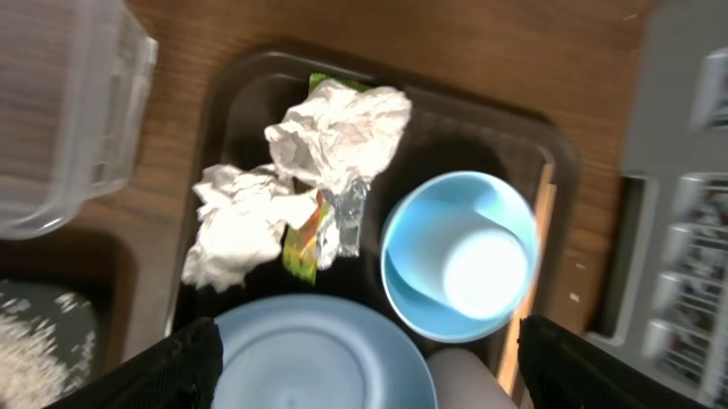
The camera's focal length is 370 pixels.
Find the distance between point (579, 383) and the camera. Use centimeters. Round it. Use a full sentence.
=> Point (579, 383) sits 7 cm from the camera.
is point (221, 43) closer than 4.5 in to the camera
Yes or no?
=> no
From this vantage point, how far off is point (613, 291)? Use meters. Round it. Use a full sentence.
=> The distance between the lens and point (613, 291) is 0.34 m.
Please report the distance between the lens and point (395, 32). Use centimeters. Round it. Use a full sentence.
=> Point (395, 32) sits 28 cm from the camera.
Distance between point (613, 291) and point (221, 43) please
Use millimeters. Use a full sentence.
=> A straight line from point (613, 291) to point (221, 43) would be 387 mm long.
